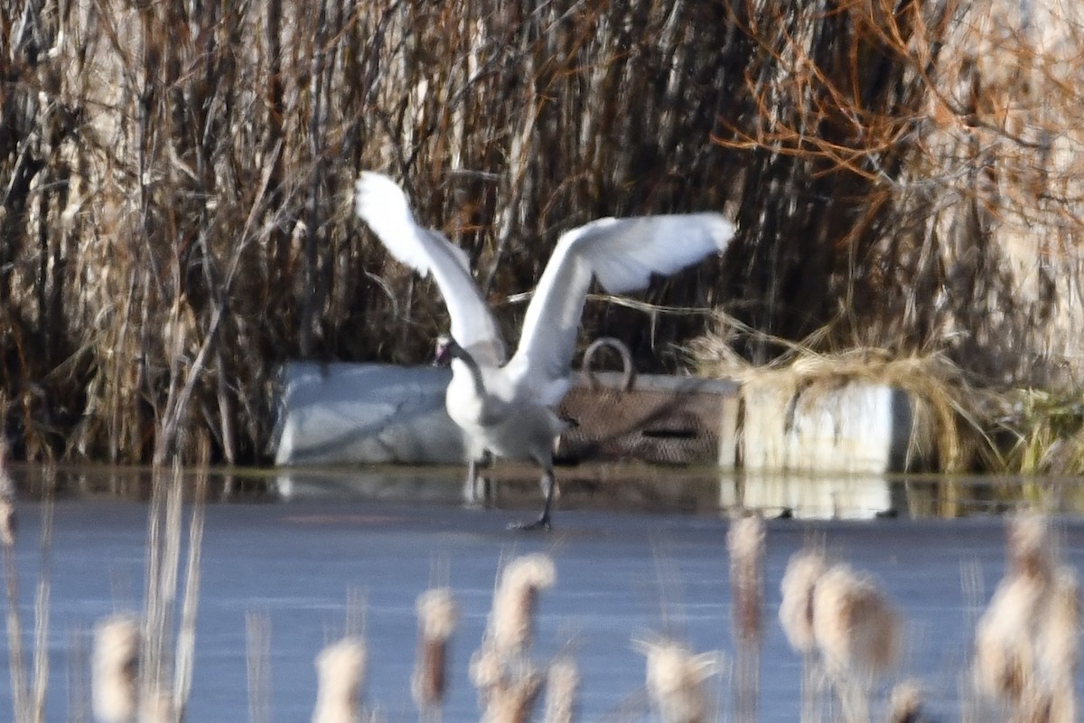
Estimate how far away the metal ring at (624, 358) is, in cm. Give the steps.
Edge pixels: (598, 338), (598, 390)
Actual size ≈ 21.6 cm
Size in pixels = 390 - 338 = 52 px
Focal length ≈ 21270 px
Distance = focal length · actual size / size in pixels = 21270 · 21.6 / 52 = 8835.2 cm
